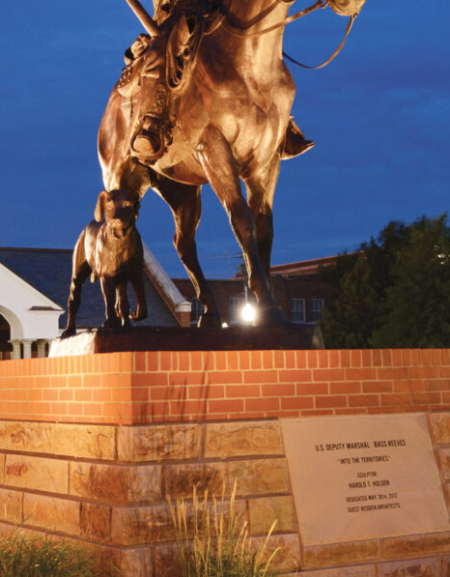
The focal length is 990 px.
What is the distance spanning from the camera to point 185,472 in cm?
566

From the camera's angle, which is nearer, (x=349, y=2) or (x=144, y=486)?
(x=144, y=486)

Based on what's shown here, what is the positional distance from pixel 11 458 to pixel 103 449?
1438 millimetres

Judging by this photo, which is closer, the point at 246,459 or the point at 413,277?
the point at 246,459

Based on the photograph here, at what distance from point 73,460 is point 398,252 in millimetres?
39050

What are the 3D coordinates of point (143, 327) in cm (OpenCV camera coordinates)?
(-59, 28, 720)

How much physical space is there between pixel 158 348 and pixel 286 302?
4935cm

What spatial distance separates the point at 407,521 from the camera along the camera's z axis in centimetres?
628

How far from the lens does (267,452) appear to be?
6.00 meters

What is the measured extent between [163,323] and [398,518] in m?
34.3

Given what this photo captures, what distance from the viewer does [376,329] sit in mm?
46288

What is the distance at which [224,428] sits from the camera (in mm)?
5886

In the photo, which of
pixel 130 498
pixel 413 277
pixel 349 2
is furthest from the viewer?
pixel 413 277

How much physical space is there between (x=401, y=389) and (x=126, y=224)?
274 centimetres

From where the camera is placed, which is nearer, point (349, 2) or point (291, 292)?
point (349, 2)

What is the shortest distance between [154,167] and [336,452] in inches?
122

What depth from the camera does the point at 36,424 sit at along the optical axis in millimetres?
6696

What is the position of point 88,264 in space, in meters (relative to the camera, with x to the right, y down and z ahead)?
(-1.21, -0.21, 8.75)

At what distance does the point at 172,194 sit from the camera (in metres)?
8.73

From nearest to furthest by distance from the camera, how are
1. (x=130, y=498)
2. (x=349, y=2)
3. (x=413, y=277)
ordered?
1. (x=130, y=498)
2. (x=349, y=2)
3. (x=413, y=277)

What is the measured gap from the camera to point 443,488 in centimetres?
653

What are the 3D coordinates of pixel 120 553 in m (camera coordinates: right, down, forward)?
(-0.55, 1.40, 5.30)

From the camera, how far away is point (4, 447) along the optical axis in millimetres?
7165
